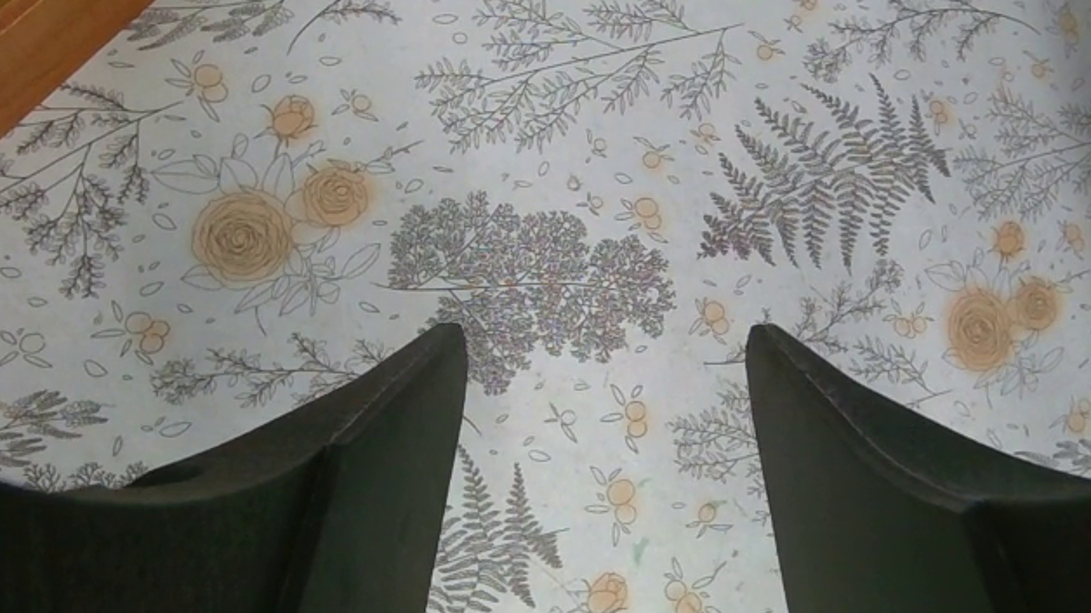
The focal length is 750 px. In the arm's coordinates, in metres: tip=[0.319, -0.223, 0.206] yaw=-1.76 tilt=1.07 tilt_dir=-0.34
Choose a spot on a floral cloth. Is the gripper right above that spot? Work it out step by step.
Floral cloth: at (727, 72)
Spot straight below the gripper: (494, 353)
Gap right in the picture ~ 0.113 m
Gap up in the picture ~ 0.144 m
Picture right, in the arm's axes = (cos(yaw), sin(yaw)) = (cos(-1.76), sin(-1.76)) = (-0.188, -0.982)
Picture up, in the arm's axes = (-sin(yaw), cos(yaw)) = (0.982, -0.188)
Move = gap right * picture right + gap up * picture up = 0.113 * (-0.188, -0.982) + 0.144 * (0.982, -0.188) = (0.120, -0.138) m
Goal = tip + move = (0.319, -0.223) + (0.120, -0.138) = (0.439, -0.361) m
Length of the move = sqrt(0.120**2 + (-0.138)**2) = 0.183 m
Lined up (within 0.02 m)? 0.183 >= 0.02, so no
